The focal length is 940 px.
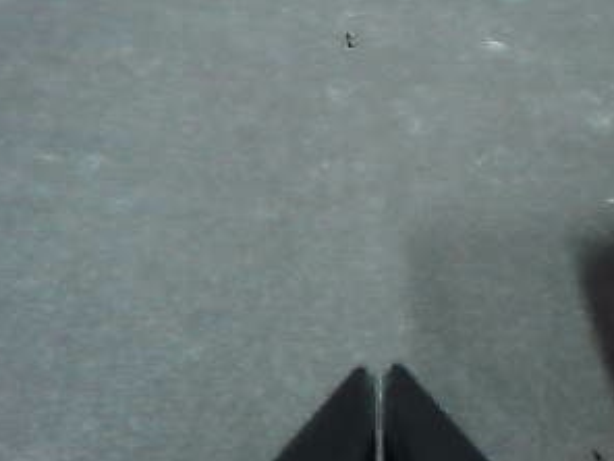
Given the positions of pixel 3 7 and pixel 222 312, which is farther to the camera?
pixel 3 7

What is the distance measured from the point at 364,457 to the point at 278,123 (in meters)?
0.314

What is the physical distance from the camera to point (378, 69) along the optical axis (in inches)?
18.01

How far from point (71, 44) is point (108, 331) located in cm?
19.4

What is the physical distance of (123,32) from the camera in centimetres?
46.5

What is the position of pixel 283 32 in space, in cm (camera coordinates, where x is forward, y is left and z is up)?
(48.1, 1.2, 10.2)

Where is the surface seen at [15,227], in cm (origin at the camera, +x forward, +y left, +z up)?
(33.9, 10.0, 0.2)

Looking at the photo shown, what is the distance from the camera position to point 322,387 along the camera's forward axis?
28.9 cm

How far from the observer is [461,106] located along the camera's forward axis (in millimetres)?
433

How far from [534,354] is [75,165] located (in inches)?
7.39

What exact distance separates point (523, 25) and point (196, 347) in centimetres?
30.2

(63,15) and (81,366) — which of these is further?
(63,15)

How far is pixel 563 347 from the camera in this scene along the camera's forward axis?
12.18 inches

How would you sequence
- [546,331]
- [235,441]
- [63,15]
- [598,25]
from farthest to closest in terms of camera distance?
[598,25]
[63,15]
[546,331]
[235,441]

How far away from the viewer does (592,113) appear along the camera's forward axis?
43.9 centimetres

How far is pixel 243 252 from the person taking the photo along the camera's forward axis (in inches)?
13.30

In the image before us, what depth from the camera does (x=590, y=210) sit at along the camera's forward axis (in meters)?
0.374

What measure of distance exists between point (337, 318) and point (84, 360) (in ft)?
0.261

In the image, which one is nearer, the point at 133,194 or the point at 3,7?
the point at 133,194

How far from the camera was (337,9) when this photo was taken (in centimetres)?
50.8

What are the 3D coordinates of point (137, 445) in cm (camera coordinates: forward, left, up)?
(26.9, 4.6, -5.8)

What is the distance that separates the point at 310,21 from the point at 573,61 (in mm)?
141

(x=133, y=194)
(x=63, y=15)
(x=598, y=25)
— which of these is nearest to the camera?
(x=133, y=194)
